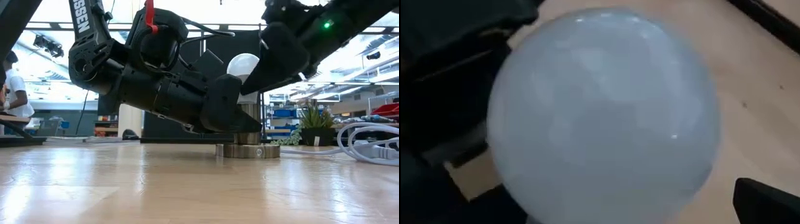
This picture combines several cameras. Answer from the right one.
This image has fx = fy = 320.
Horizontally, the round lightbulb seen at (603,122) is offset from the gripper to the left.
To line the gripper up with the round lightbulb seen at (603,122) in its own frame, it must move 0.034 m up.
